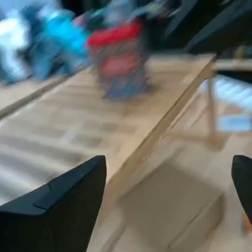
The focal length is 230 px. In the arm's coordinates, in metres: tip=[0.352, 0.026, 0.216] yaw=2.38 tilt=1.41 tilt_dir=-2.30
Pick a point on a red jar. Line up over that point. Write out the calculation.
Red jar: at (118, 59)
Spot straight below the gripper: (179, 237)
Error right in the image ~ -0.040 m
Error up in the image ~ 0.195 m
Image right, in the arm's axes = (cos(yaw), sin(yaw)) = (cos(2.38), sin(2.38)) = (-0.724, 0.690)
Image up, in the arm's axes = (-sin(yaw), cos(yaw)) = (-0.690, -0.724)
Move = error right * image right + error up * image up = -0.040 * (-0.724, 0.690) + 0.195 * (-0.690, -0.724) = (-0.106, -0.169) m
Target = tip + move = (0.352, 0.026) + (-0.106, -0.169) = (0.246, -0.143) m
Distance to move = sqrt((-0.106)**2 + (-0.169)**2) = 0.199 m
Lined up before moving (within 0.02 m)? 0.199 >= 0.02, so no
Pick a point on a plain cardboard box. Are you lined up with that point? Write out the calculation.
Plain cardboard box: at (171, 204)
Spot straight below the gripper: (179, 237)
Error right in the image ~ -0.008 m
Error up in the image ~ 0.126 m
Image right, in the arm's axes = (cos(yaw), sin(yaw)) = (cos(2.38), sin(2.38)) = (-0.724, 0.690)
Image up, in the arm's axes = (-sin(yaw), cos(yaw)) = (-0.690, -0.724)
Move = error right * image right + error up * image up = -0.008 * (-0.724, 0.690) + 0.126 * (-0.690, -0.724) = (-0.081, -0.097) m
Target = tip + move = (0.352, 0.026) + (-0.081, -0.097) = (0.271, -0.071) m
Distance to move = sqrt((-0.081)**2 + (-0.097)**2) = 0.126 m
Lined up (within 0.02 m)? 0.126 >= 0.02, so no
